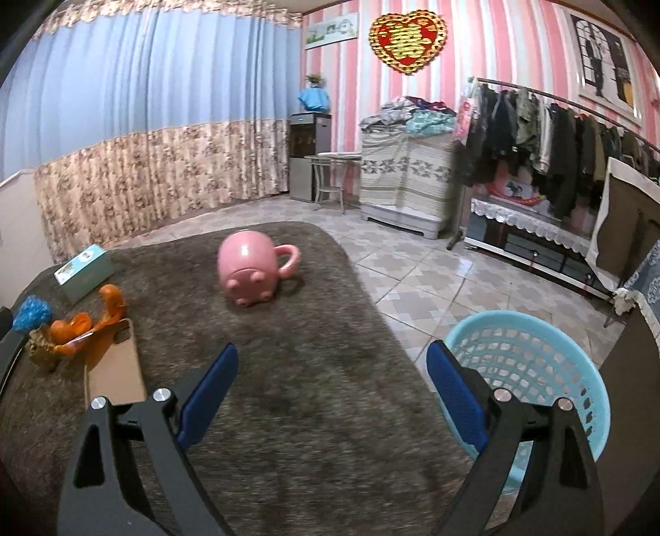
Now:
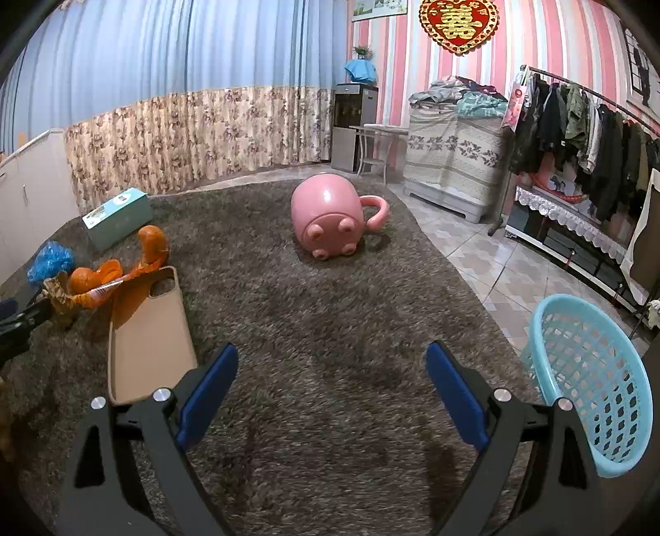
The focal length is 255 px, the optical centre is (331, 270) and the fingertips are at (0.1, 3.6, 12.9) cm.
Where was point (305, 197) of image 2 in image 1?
[227, 253]
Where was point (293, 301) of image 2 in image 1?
[216, 345]
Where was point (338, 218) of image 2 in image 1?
[250, 272]
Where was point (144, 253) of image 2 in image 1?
[106, 308]
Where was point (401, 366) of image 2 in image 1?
[293, 394]
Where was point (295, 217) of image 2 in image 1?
[220, 271]
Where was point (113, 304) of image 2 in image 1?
[86, 351]
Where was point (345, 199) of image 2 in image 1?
[257, 254]
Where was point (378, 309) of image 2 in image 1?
[281, 348]
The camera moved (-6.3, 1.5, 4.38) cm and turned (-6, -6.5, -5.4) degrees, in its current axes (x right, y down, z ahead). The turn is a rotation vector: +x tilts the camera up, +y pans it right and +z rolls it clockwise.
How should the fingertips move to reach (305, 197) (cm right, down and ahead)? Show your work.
In image 1: (227, 253)
Lens distortion: too large to triangulate
Depth ≈ 24.8 cm
Right of the camera ≈ -2.5 cm
Down from the camera ≈ -7.3 cm
From the fingertips = (right, down, depth) - fingertips = (-2.5, -7.3, 24.8) - (0.1, 3.6, 12.9) = (-2.6, -10.9, 11.9) cm
Would the fingertips close on that exact spot? no
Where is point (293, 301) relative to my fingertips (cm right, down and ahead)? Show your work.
In image 1: (216, 345)
Lens distortion: too large to triangulate
Depth ≈ 20.2 cm
Right of the camera = (x - centre x) * depth / focal length = (293 - 331) * 20.2 / 255 = -3.0 cm
Down from the camera = (y - centre y) * depth / focal length = (301 - 270) * 20.2 / 255 = 2.5 cm
From the fingertips = (right, down, depth) - fingertips = (-3.0, 2.5, 20.2) - (0.1, 3.6, 12.9) = (-3.1, -1.1, 7.3) cm
Would the fingertips close on that exact spot? no
